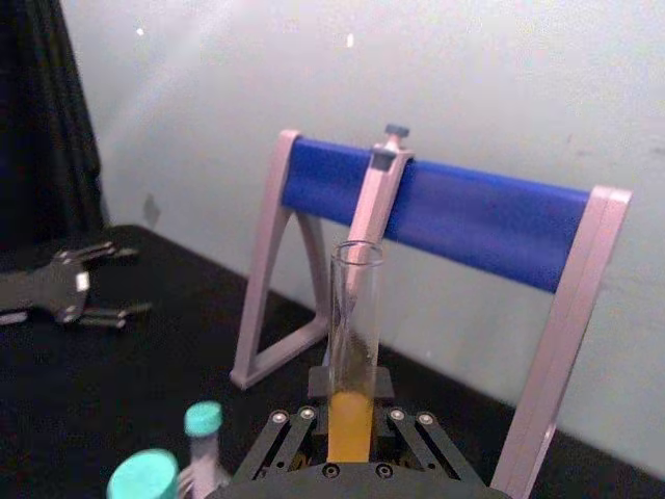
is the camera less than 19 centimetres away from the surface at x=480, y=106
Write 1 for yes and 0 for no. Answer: 0
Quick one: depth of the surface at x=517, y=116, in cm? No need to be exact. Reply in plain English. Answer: The surface at x=517, y=116 has a depth from the camera of 37 centimetres.
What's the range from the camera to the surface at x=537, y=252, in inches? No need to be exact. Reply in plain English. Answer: Seen from the camera, the surface at x=537, y=252 lies at a depth of 11 inches.
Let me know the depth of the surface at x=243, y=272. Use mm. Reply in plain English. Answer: The z-distance from the camera to the surface at x=243, y=272 is 704 millimetres.
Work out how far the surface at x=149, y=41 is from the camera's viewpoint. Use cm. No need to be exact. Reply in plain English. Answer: The surface at x=149, y=41 is at a depth of 68 centimetres.
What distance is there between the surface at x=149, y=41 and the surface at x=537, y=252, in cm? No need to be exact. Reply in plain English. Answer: A straight line from the surface at x=149, y=41 to the surface at x=537, y=252 would be 69 centimetres long.
